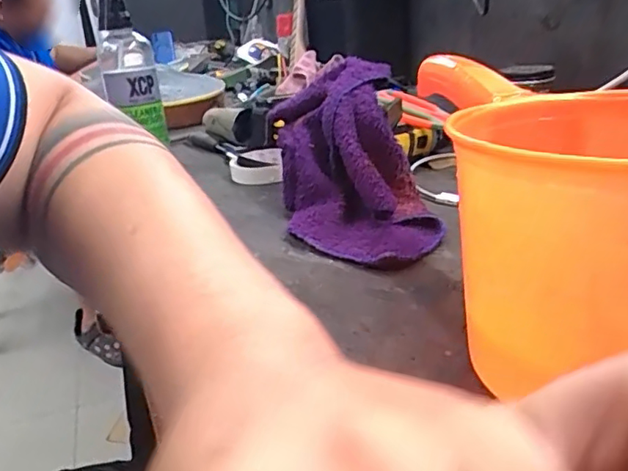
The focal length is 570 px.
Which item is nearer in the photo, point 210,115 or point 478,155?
point 478,155

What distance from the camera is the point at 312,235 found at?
0.469m

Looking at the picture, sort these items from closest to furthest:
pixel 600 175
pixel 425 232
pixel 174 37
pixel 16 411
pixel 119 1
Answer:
pixel 600 175 → pixel 425 232 → pixel 119 1 → pixel 16 411 → pixel 174 37

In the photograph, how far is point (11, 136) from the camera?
0.282 m

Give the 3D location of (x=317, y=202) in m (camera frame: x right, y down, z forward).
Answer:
(0.003, -0.030, 0.508)

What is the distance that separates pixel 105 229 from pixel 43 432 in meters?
1.643

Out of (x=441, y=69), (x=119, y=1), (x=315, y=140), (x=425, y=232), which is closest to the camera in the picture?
(x=441, y=69)

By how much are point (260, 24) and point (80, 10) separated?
0.764 m

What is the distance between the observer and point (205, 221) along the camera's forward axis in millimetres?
250

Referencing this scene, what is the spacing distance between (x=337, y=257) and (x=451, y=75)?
0.509ft

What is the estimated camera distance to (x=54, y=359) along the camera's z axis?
174.4cm

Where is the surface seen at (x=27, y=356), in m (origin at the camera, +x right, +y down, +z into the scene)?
(-0.896, 0.377, 1.783)

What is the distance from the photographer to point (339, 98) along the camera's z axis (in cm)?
50.3

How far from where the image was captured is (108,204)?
0.853 feet

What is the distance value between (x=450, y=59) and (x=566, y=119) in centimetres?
10.9

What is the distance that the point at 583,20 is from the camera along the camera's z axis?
765 mm

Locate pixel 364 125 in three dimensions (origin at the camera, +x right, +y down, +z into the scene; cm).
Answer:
(4.4, -9.5, 49.0)

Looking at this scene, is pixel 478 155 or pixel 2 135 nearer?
pixel 478 155

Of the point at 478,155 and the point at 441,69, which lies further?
the point at 441,69

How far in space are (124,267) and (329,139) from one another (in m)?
0.306

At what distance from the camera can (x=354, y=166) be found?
486 millimetres

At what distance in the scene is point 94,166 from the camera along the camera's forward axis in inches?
11.01

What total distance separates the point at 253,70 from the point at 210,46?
79.0cm
